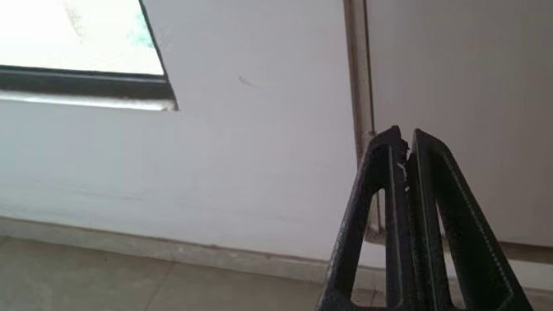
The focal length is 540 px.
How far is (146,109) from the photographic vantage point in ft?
4.090

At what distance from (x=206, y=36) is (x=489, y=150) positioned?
60.2 centimetres

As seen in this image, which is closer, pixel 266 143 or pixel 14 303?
pixel 266 143

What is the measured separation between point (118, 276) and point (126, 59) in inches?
25.13

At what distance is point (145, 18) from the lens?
1091mm

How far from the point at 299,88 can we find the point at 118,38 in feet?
1.422

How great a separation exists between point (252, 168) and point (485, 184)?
1.715 feet

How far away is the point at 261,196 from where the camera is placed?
4.276ft

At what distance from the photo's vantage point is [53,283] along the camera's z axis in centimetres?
159.4

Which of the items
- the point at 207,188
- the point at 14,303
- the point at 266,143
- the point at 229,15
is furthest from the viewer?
the point at 14,303

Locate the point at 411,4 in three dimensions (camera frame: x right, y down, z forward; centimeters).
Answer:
(23.4, -26.4, 91.7)

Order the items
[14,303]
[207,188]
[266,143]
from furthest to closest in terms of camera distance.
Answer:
[14,303] > [207,188] > [266,143]

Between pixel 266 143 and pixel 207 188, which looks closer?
pixel 266 143

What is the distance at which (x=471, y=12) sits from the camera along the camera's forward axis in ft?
2.915

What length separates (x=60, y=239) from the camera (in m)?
1.691

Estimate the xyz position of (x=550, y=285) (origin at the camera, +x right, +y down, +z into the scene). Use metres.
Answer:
(0.643, 0.305, 1.173)

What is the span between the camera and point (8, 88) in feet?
4.563

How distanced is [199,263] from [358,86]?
0.753m

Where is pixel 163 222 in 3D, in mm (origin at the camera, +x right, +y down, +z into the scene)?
(-298, 180, 1495)

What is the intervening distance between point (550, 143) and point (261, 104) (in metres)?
0.586

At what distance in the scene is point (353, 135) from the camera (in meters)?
1.101

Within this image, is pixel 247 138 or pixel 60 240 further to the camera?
pixel 60 240

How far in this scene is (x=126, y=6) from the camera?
3.852 ft
